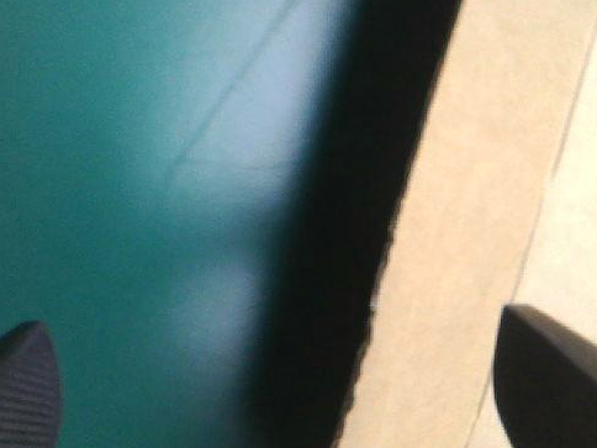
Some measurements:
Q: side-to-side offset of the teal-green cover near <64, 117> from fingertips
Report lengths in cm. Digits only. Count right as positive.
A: -6.4
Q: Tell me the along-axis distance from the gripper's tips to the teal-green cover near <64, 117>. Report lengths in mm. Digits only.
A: 85
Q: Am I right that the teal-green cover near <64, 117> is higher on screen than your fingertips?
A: yes
